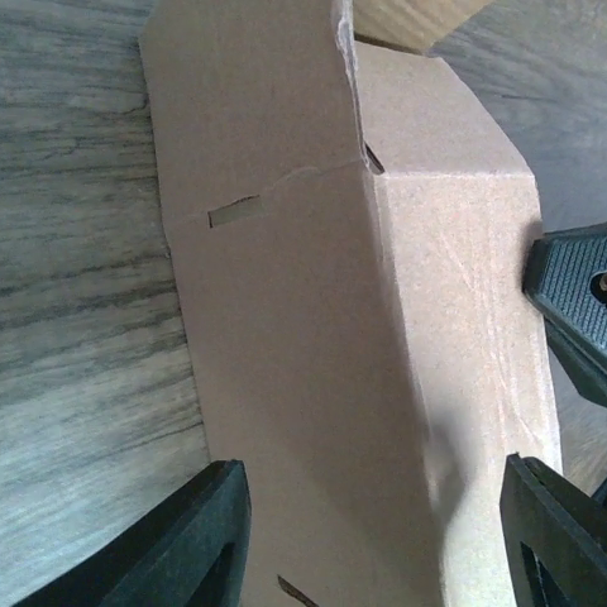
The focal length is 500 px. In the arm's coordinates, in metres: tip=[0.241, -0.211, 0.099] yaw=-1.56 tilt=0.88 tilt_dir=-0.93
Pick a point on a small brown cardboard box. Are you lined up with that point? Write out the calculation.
Small brown cardboard box: at (366, 340)
Spot straight below the gripper: (178, 423)
Gap right in the image ~ -0.001 m
Gap up in the image ~ 0.029 m
Image right, in the arm's axes = (cos(yaw), sin(yaw)) = (cos(-1.56), sin(-1.56)) = (0.011, -1.000)
Image up, in the arm's axes = (-sin(yaw), cos(yaw)) = (1.000, 0.011)
Move = gap right * image right + gap up * image up = -0.001 * (0.011, -1.000) + 0.029 * (1.000, 0.011) = (0.029, 0.001) m
New position = tip + move = (0.241, -0.211) + (0.029, 0.001) = (0.270, -0.210) m
Distance to move = sqrt(0.029**2 + 0.001**2) = 0.029 m
Lined up (within 0.02 m)? 0.029 >= 0.02, so no
